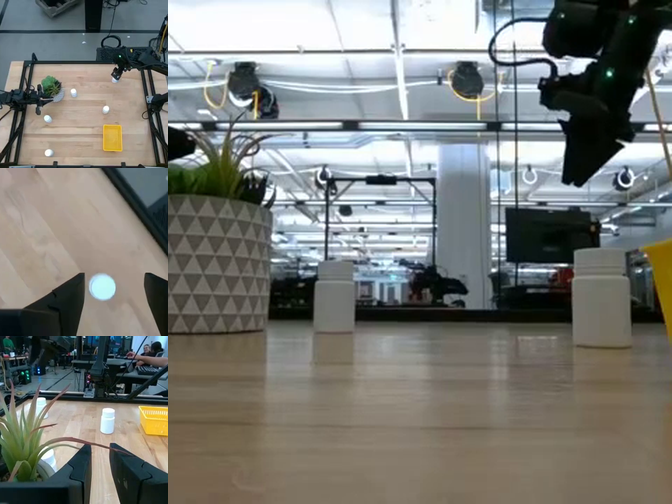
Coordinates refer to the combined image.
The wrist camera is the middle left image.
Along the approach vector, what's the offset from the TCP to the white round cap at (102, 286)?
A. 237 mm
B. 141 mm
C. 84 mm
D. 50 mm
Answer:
C
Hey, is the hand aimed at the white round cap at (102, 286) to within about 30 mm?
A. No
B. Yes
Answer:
A
